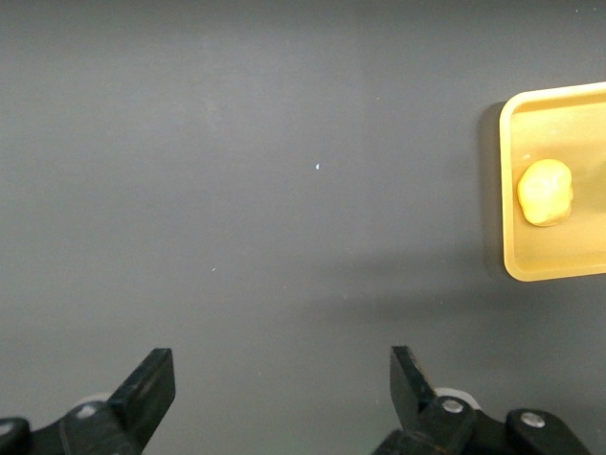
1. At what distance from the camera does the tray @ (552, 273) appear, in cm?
Depth: 52.0 centimetres.
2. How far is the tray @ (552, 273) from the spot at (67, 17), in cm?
Estimated: 75.8 centimetres.
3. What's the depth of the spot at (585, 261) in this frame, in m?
About 0.524 metres.
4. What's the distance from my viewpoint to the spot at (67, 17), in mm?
502 millimetres from the camera.
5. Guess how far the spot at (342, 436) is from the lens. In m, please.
It's roughly 0.573 metres from the lens.
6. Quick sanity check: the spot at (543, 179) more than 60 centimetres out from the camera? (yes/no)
No
